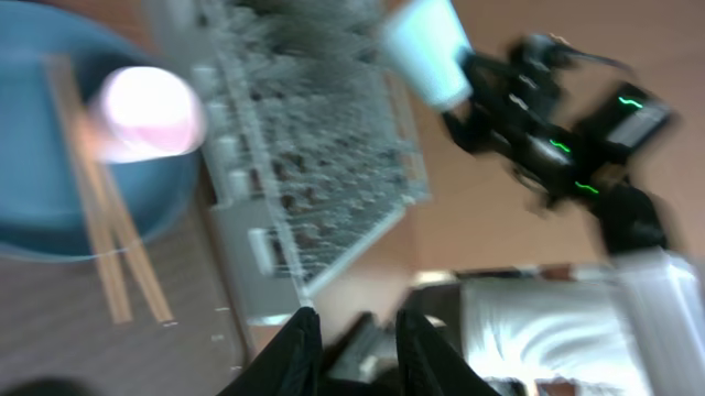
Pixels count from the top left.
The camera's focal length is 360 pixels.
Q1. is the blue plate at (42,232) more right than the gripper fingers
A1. no

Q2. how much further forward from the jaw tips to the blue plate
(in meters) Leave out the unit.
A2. 0.174

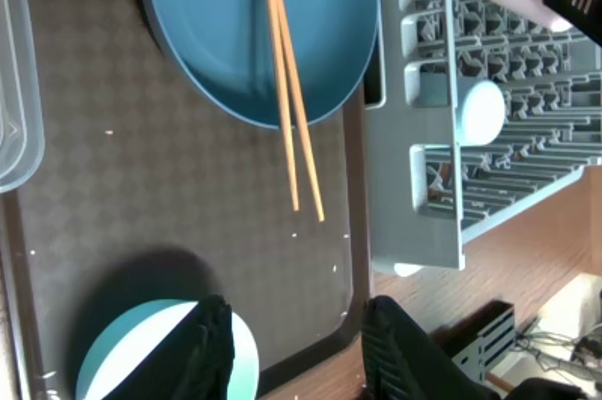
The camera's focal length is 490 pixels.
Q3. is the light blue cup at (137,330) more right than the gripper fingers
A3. no

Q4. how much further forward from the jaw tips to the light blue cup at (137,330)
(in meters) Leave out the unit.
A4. 0.138

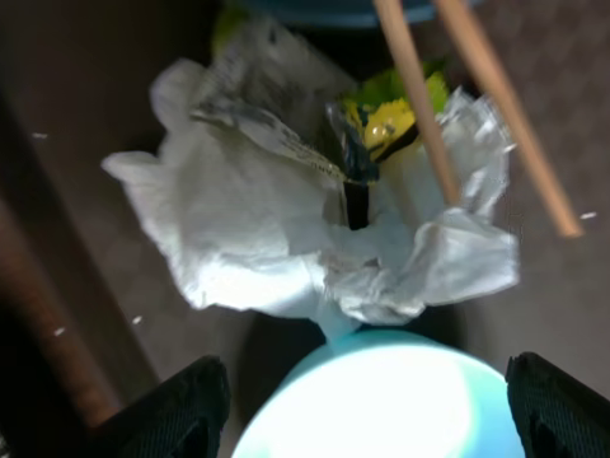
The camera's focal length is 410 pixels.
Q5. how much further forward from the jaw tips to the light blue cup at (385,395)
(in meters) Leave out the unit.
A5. 0.060

